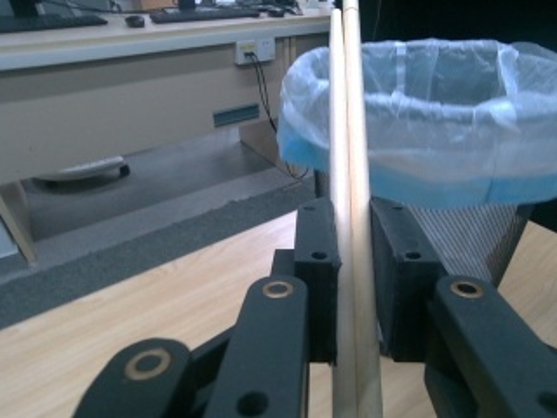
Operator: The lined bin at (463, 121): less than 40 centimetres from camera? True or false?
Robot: True
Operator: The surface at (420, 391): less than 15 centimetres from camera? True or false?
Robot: False
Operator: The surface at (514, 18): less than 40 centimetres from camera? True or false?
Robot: False
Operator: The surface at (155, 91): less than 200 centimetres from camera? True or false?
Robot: True
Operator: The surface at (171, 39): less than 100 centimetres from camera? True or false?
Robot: False
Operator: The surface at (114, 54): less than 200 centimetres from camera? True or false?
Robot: True
